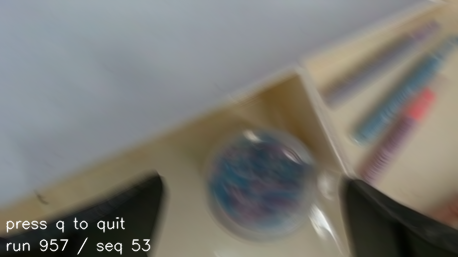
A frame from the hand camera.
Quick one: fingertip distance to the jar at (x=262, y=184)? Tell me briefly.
The separation between the fingertips and the jar at (x=262, y=184) measures 0.018 m.

